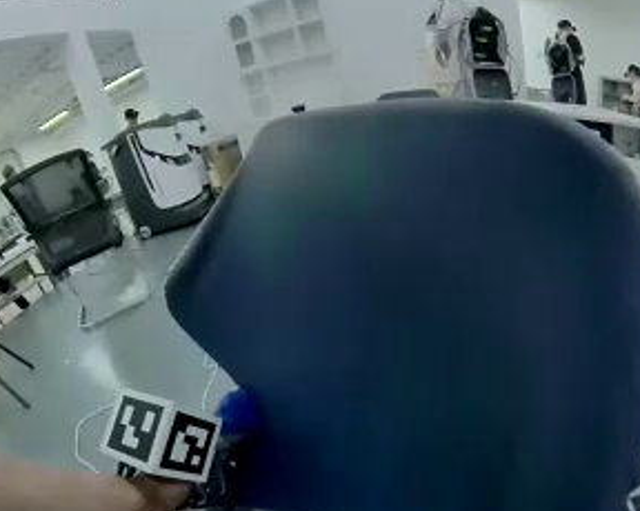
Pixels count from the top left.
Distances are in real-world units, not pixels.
| d(pixel (58, 376), pixel (63, 323)) | 0.68 m |
| camera-to-pixel (58, 376) distance | 1.25 m |
| estimated depth of pixel (174, 178) | 2.94 m |
